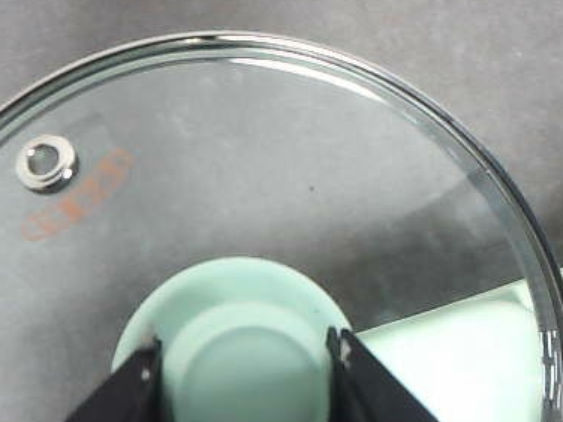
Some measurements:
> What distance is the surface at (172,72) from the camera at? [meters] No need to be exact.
The surface at (172,72) sits about 0.18 m away.
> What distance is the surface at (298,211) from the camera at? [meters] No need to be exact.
The surface at (298,211) sits about 0.39 m away.
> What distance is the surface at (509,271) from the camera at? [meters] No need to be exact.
The surface at (509,271) sits about 0.40 m away.
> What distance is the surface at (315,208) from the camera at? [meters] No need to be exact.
The surface at (315,208) sits about 0.40 m away.
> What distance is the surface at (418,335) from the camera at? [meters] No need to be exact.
The surface at (418,335) sits about 0.30 m away.
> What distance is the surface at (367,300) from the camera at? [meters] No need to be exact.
The surface at (367,300) sits about 0.39 m away.
